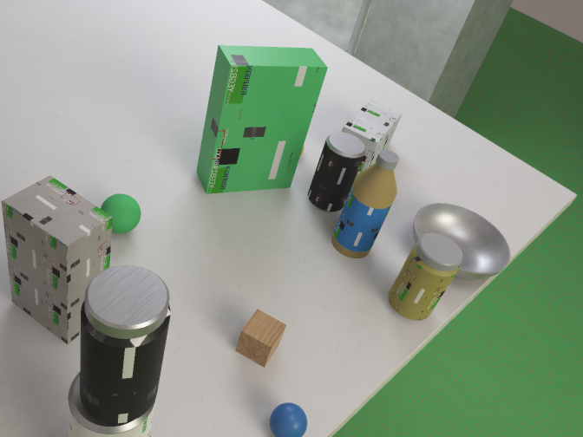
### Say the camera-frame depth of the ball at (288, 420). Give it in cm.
64.6

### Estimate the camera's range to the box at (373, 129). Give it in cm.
108.6

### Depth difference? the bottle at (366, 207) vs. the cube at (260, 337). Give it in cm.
14.3

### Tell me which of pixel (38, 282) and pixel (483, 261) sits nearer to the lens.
pixel (38, 282)

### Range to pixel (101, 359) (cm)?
42.4

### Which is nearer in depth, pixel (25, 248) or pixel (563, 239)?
pixel (25, 248)

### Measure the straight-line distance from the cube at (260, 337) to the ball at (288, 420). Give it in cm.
11.0

